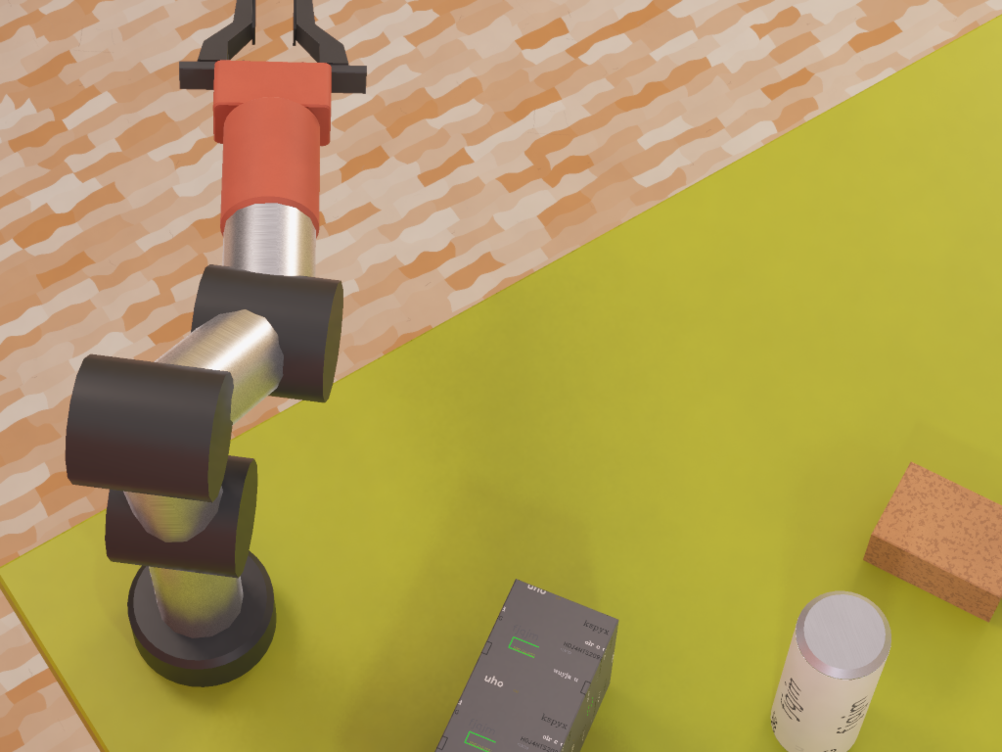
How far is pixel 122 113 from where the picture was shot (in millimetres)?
2607

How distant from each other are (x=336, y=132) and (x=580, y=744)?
1.196 m

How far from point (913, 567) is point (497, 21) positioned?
4.046 feet

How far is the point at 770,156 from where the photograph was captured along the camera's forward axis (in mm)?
1740

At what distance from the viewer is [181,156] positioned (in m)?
2.583

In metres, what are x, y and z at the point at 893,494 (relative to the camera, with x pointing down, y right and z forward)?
(0.072, 0.239, 1.574)

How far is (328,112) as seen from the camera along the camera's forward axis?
4.824 ft

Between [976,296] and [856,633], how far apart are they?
13.71 inches

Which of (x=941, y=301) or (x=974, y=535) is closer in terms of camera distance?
(x=974, y=535)

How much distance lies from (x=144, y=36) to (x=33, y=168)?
19.2 centimetres

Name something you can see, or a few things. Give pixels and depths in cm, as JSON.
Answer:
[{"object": "can", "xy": [830, 673], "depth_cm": 141.4}]

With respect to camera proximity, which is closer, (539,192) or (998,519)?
(998,519)

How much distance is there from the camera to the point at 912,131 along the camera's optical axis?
5.750ft

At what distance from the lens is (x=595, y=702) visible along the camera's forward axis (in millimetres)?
1510

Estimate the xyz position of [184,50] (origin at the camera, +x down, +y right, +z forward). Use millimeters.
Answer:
(-333, -324, 2647)

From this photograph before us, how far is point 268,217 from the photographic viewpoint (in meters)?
1.407

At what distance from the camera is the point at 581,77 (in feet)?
8.660

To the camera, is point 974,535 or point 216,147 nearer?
point 974,535
